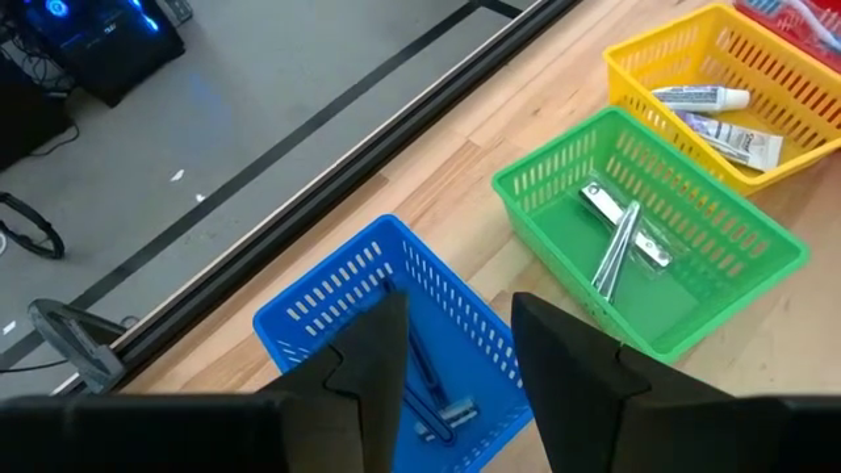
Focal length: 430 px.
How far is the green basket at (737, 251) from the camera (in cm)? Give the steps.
Physical size ≈ 15.1 cm
Edge pixels: (563, 135), (731, 316)
Size in pixels = √((731 - 563)² + (316 - 135)²) = 247 px
Distance from the camera = focal length × physical size / size in pixels = 430 × 15.1 / 247 = 26.3 cm
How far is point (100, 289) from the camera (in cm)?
139.6
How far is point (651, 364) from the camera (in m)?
0.067
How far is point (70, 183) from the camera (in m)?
1.667
